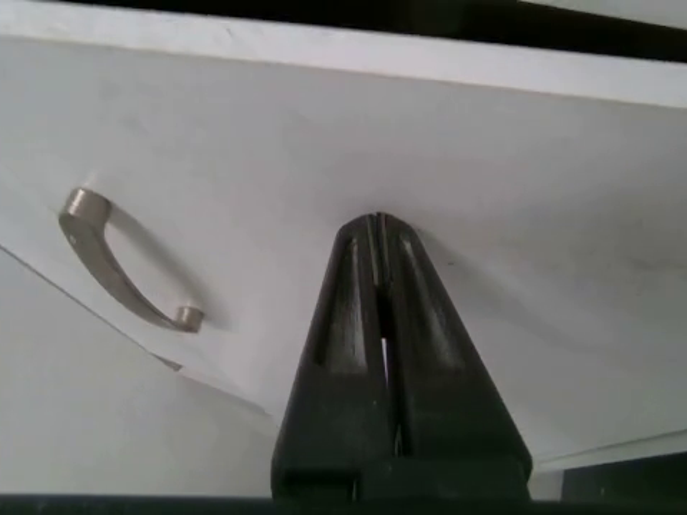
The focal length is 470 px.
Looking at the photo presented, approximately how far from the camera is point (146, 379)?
2.750ft

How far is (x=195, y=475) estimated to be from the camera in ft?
2.57

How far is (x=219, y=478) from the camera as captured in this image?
0.79 metres

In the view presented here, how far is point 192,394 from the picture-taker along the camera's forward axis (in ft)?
2.72

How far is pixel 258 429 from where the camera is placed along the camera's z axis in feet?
2.71

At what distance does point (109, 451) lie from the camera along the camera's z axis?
30.66 inches

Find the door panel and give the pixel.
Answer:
(560, 200)

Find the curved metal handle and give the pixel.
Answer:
[130, 276]
